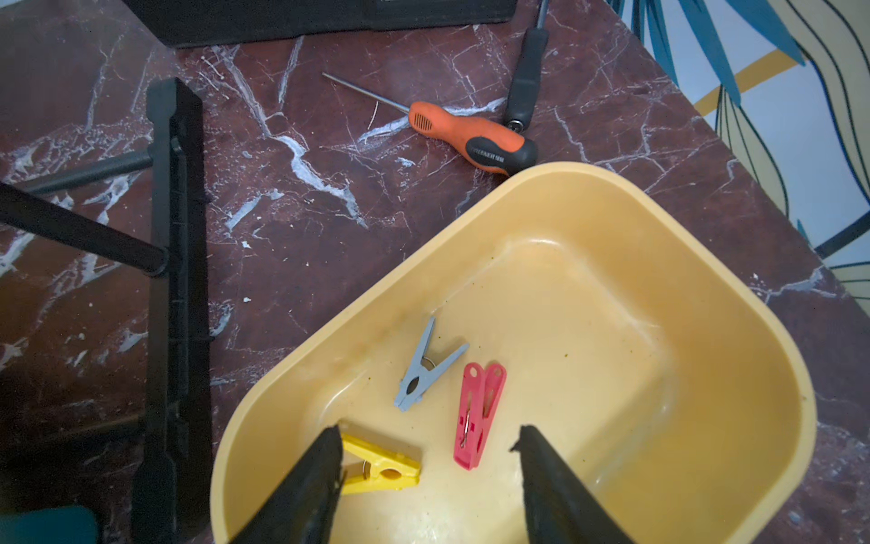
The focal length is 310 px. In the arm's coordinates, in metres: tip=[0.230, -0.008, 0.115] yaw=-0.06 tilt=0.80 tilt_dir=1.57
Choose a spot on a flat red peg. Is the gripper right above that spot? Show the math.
Flat red peg: at (476, 415)
Where the gripper would land: (439, 412)
Gap right in the picture ~ 0.021 m
Gap up in the picture ~ 0.000 m
Picture right, in the arm's axes = (cos(yaw), sin(yaw)) = (cos(-0.06), sin(-0.06)) = (0.998, -0.060)
Picture up, in the arm's axes = (-sin(yaw), cos(yaw)) = (0.060, 0.998)
Move = gap right * picture right + gap up * picture up = 0.021 * (0.998, -0.060) + 0.000 * (0.060, 0.998) = (0.021, -0.001) m
New position = tip + move = (0.230, -0.008) + (0.021, -0.001) = (0.251, -0.009) m
Length of the move = sqrt(0.021**2 + (-0.001)**2) = 0.021 m
Lined up (within 0.02 m)? 0.021 >= 0.02, so no
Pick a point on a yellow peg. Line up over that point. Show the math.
Yellow peg: at (381, 464)
Where the gripper would land: (439, 412)
Gap right in the picture ~ -0.034 m
Gap up in the picture ~ -0.025 m
Picture right, in the arm's axes = (cos(yaw), sin(yaw)) = (cos(-0.06), sin(-0.06)) = (0.998, -0.060)
Picture up, in the arm's axes = (-sin(yaw), cos(yaw)) = (0.060, 0.998)
Move = gap right * picture right + gap up * picture up = -0.034 * (0.998, -0.060) + (-0.025) * (0.060, 0.998) = (-0.035, -0.023) m
New position = tip + move = (0.230, -0.008) + (-0.035, -0.023) = (0.195, -0.031) m
Length of the move = sqrt((-0.035)**2 + (-0.023)**2) = 0.042 m
Lined up already (within 0.02 m)? 0.042 >= 0.02, so no
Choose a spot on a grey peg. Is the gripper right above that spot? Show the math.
Grey peg: at (427, 364)
Where the gripper would land: (439, 412)
Gap right in the picture ~ -0.009 m
Gap up in the picture ~ 0.027 m
Picture right, in the arm's axes = (cos(yaw), sin(yaw)) = (cos(-0.06), sin(-0.06)) = (0.998, -0.060)
Picture up, in the arm's axes = (-sin(yaw), cos(yaw)) = (0.060, 0.998)
Move = gap right * picture right + gap up * picture up = -0.009 * (0.998, -0.060) + 0.027 * (0.060, 0.998) = (-0.007, 0.027) m
New position = tip + move = (0.230, -0.008) + (-0.007, 0.027) = (0.223, 0.019) m
Length of the move = sqrt((-0.007)**2 + 0.027**2) = 0.028 m
Lined up (within 0.02 m)? 0.028 >= 0.02, so no
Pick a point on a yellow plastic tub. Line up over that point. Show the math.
Yellow plastic tub: at (588, 197)
Where the gripper would land: (439, 412)
Gap right in the picture ~ 0.086 m
Gap up in the picture ~ 0.108 m
Picture right, in the arm's axes = (cos(yaw), sin(yaw)) = (cos(-0.06), sin(-0.06)) = (0.998, -0.060)
Picture up, in the arm's axes = (-sin(yaw), cos(yaw)) = (0.060, 0.998)
Move = gap right * picture right + gap up * picture up = 0.086 * (0.998, -0.060) + 0.108 * (0.060, 0.998) = (0.092, 0.103) m
New position = tip + move = (0.230, -0.008) + (0.092, 0.103) = (0.322, 0.095) m
Length of the move = sqrt(0.092**2 + 0.103**2) = 0.138 m
Lined up already (within 0.02 m)? 0.138 >= 0.02, so no
